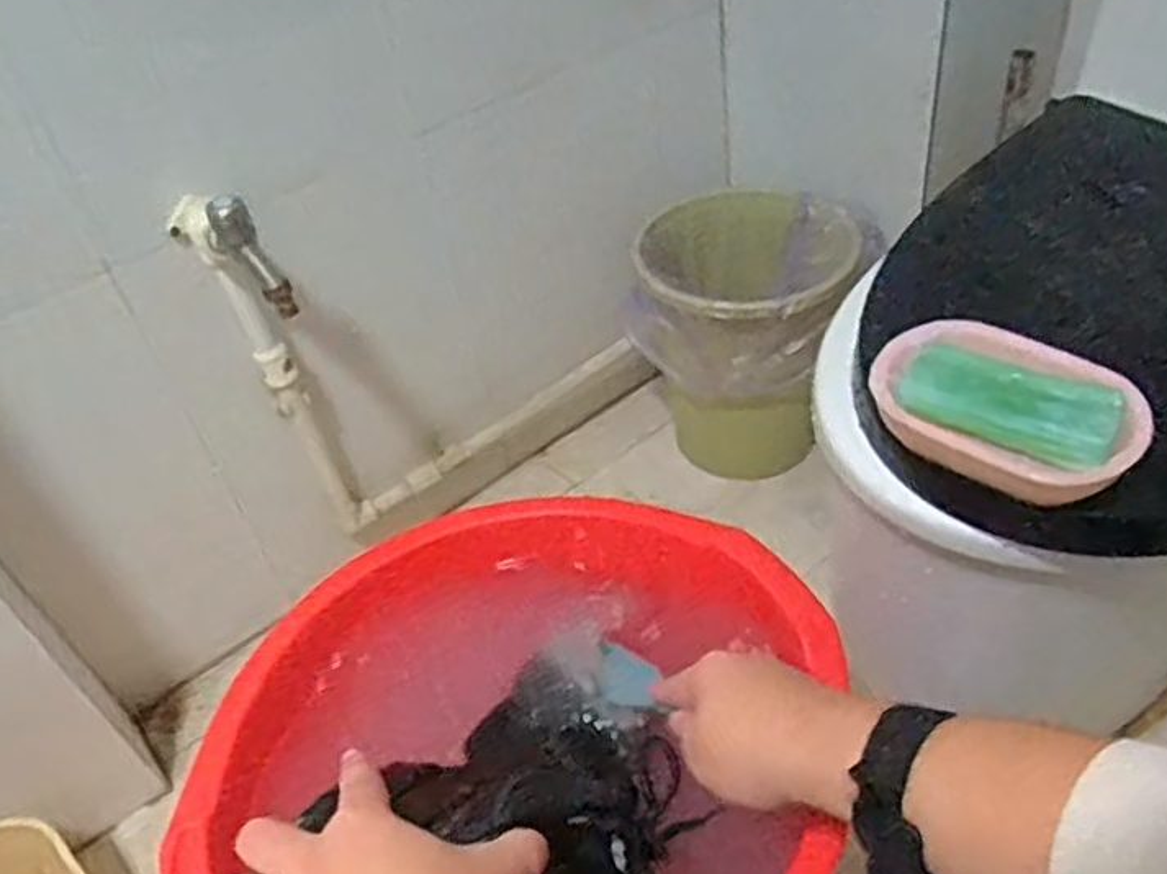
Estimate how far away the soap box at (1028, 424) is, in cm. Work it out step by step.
Opposite edges: (874, 357), (1137, 464)
Actual span ≈ 16.3 cm
Span in pixels = √((1137 - 874)² + (464 - 357)²) = 284 px
Focal length ≈ 980 px
Distance = focal length · actual span / span in pixels = 980 · 16.3 / 284 = 56.2 cm
